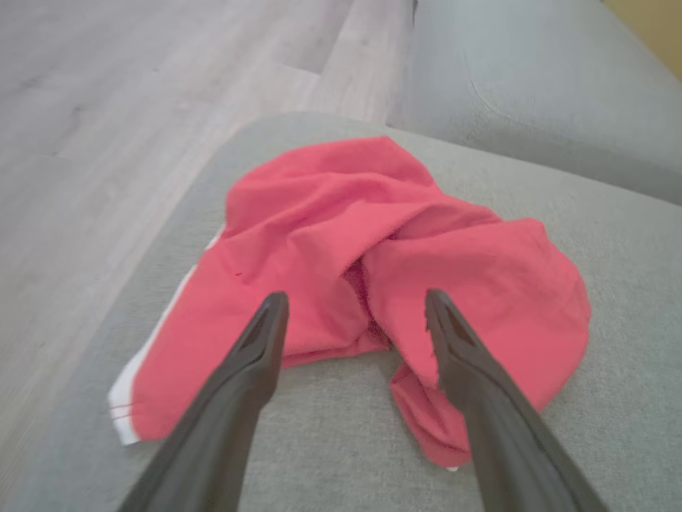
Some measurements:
What's the as-the-crow-flies distance from the floor at (27, 142) to the garment at (326, 212) (mm)? Return JSON. Answer: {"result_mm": 889}
Less than 80 millimeters from the camera: is that where the spot at (464, 215) is? Return JSON. Answer: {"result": false}
Determine whether the floor at (27, 142) is positioned farther from the camera than the garment at (326, 212). Return JSON. Answer: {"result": true}
